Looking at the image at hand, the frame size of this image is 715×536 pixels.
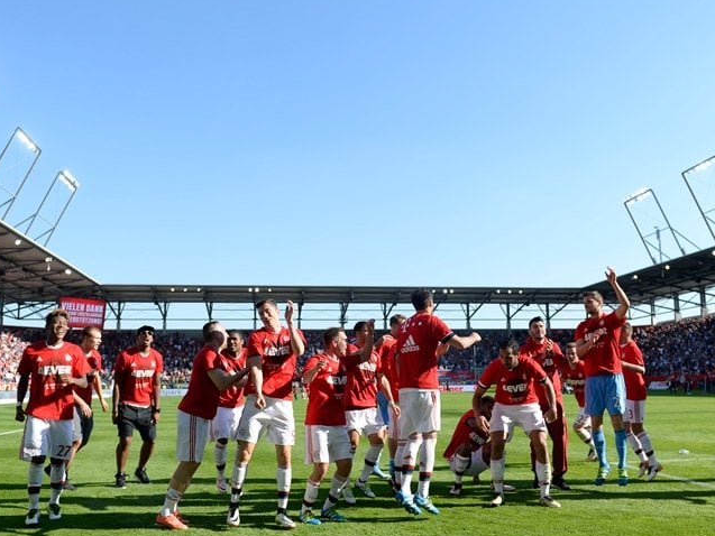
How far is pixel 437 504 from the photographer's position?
7789 millimetres

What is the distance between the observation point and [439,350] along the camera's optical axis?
7.32 meters

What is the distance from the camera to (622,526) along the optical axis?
646 centimetres

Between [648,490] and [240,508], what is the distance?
5.48m

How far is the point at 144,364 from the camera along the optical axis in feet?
30.9

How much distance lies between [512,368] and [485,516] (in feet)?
6.26

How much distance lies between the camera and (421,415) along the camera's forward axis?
24.0 feet

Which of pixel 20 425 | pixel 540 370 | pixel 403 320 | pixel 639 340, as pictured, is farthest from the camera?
pixel 639 340

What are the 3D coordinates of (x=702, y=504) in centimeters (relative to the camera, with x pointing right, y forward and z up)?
(423, 754, -290)

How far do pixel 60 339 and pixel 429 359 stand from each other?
435 cm

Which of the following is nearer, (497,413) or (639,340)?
(497,413)

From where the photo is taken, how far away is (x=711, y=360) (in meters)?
47.4

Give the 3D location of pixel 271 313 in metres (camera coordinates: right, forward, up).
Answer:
(-0.97, 6.90, -0.51)

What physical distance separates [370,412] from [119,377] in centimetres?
400

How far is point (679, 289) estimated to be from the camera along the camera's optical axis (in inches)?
2141

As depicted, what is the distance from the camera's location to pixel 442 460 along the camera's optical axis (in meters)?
11.8

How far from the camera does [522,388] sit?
7974 millimetres

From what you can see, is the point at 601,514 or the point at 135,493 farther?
the point at 135,493

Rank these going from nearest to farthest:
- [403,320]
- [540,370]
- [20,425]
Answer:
1. [540,370]
2. [403,320]
3. [20,425]

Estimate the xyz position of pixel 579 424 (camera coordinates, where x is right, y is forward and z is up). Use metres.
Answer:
(3.83, 10.58, -2.70)

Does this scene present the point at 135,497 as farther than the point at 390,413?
No

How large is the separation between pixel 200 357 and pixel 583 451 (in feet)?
30.1

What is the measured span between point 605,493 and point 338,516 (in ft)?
12.4
